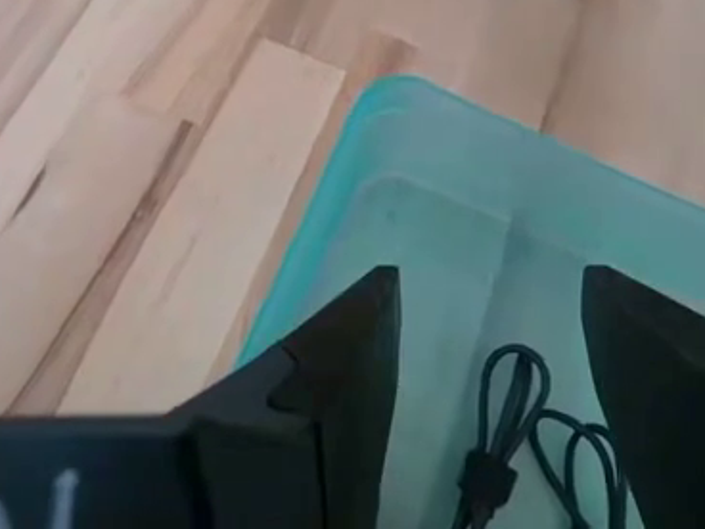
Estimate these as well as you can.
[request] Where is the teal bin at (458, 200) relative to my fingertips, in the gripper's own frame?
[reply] 3mm left; 42mm down; 159mm forward
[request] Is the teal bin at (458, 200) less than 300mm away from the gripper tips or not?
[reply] yes
